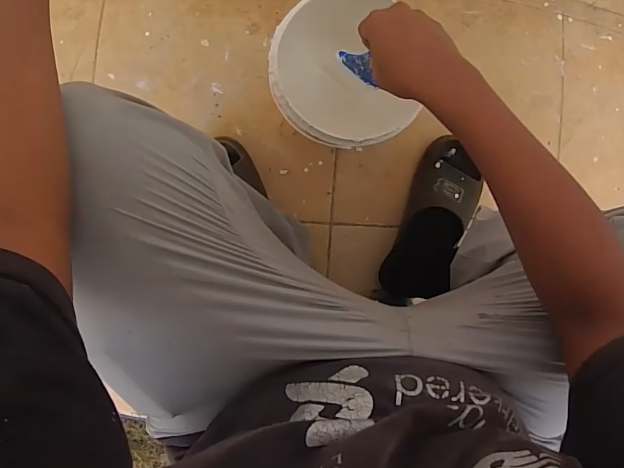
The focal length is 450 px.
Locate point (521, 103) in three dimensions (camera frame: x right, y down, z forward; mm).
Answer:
(354, -215, 678)

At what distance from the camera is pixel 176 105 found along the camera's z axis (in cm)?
63.9

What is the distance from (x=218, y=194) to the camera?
0.332 m

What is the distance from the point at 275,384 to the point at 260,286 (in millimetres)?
78

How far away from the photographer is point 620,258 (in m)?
0.279

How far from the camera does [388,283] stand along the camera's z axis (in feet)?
2.249

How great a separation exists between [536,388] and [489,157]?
237 mm

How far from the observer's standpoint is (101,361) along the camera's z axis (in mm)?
305

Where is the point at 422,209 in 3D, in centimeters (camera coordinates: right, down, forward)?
(16.4, -3.4, 65.2)

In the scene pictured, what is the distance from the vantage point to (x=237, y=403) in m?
0.342

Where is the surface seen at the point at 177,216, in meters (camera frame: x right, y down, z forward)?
(-0.092, -0.010, 0.298)

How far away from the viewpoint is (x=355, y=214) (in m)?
0.691

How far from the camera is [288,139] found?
2.168ft

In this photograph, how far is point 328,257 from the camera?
2.321ft
